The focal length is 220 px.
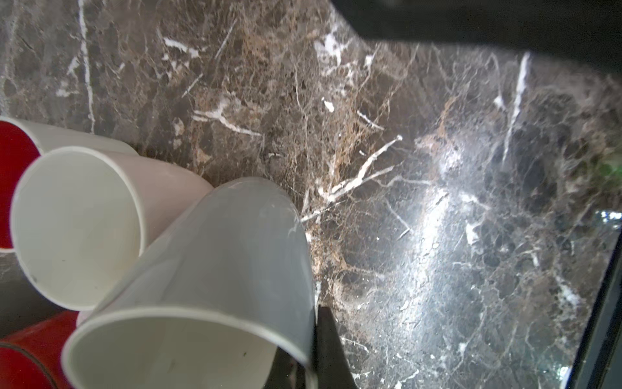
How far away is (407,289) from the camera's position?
0.639ft

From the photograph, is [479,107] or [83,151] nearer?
[83,151]

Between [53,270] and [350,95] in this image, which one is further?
[350,95]

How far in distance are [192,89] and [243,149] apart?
7.5 cm

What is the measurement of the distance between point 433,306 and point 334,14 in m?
0.256

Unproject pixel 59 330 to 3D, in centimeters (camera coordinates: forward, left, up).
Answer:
(16.2, 18.7, -9.5)

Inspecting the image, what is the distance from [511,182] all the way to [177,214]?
0.254 m

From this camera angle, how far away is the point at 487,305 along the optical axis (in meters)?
0.188

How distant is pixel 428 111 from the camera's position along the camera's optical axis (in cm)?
18.5

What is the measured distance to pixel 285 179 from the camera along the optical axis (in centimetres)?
20.3

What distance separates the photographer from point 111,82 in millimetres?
219

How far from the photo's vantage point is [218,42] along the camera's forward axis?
20.3 centimetres

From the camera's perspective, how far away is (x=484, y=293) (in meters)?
0.188

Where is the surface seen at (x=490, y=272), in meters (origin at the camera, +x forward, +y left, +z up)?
(0.186, -0.157, -0.062)

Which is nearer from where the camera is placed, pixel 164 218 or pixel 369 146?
pixel 164 218

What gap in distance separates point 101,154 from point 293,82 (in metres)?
0.147

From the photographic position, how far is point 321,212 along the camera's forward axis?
0.200 m

